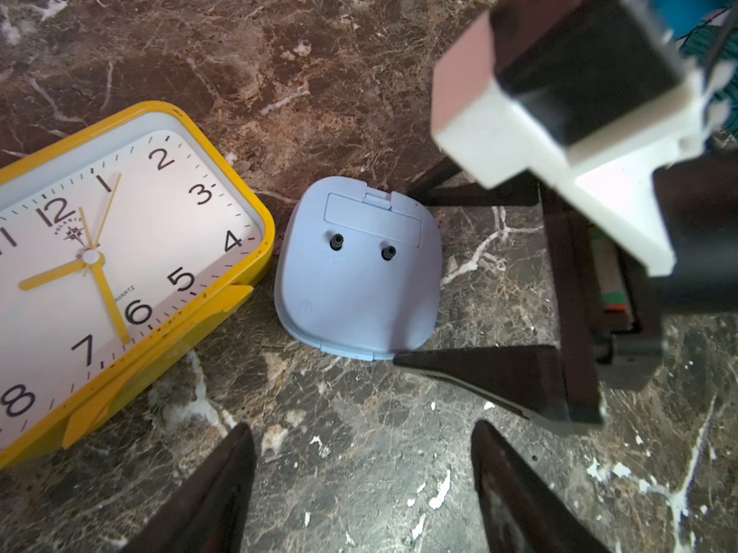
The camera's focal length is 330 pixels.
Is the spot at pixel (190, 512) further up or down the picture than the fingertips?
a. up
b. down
b
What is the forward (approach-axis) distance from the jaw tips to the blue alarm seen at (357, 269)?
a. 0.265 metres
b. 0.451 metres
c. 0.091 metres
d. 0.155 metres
c
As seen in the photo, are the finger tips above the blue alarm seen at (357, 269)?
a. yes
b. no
b
